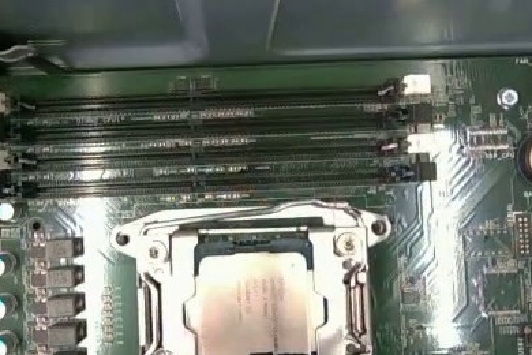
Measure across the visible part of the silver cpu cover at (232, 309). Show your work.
Physical span ≈ 8.1 cm
Endpoints: (140, 315), (367, 301)
Span in pixels = √((367 − 140)² + (315 − 301)²) = 227 px
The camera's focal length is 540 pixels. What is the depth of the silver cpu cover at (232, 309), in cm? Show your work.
Depth = focal length × physical span / span in pixels = 540 × 8.1 / 227 = 19.3 cm
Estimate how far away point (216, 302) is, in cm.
19.1
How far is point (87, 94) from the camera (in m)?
0.20
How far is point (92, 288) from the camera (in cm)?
19.8
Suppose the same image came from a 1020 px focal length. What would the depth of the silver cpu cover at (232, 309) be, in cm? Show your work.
Depth = focal length × physical span / span in pixels = 1020 × 8.1 / 227 = 36.4 cm
